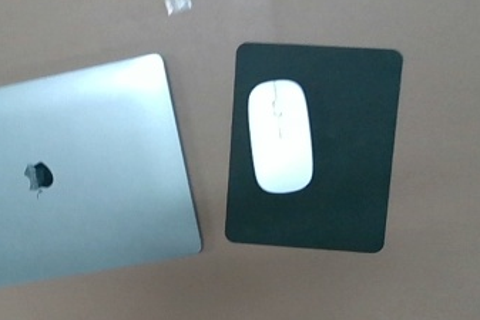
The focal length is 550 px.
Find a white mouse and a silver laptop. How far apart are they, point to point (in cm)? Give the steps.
White mouse: pixel (278, 107), depth ≈ 54.9 cm
Silver laptop: pixel (43, 178), depth ≈ 57.9 cm
Difference in the image plane ≈ 25.1 cm
Depth difference = 57.9 - 54.9 = 3.0 cm
Distance = sqrt(difference in the image plane^2 + depth difference^2) = sqrt(25.1^2 + 3.0^2) = 25.3 cm
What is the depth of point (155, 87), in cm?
55.6
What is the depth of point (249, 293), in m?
0.581
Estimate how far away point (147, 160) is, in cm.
56.5
